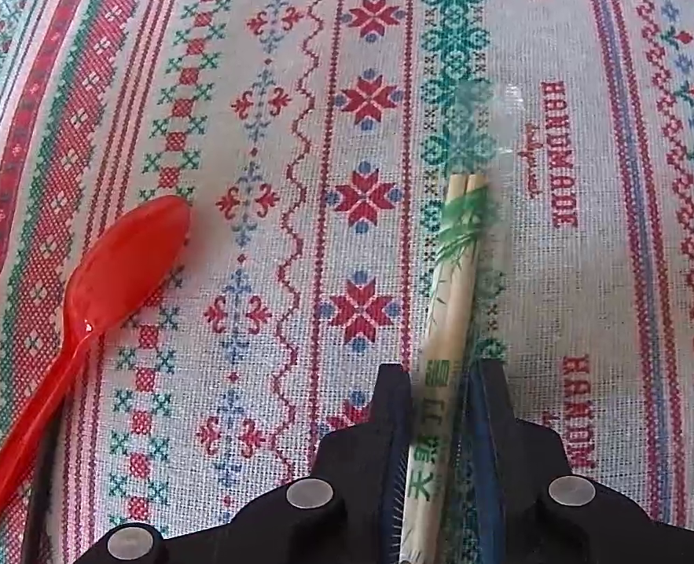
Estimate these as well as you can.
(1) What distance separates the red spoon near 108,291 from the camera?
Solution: 0.144 m
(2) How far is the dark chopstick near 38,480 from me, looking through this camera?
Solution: 0.140 m
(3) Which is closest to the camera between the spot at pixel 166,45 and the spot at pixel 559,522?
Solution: the spot at pixel 559,522
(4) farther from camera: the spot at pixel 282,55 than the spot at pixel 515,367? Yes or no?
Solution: yes
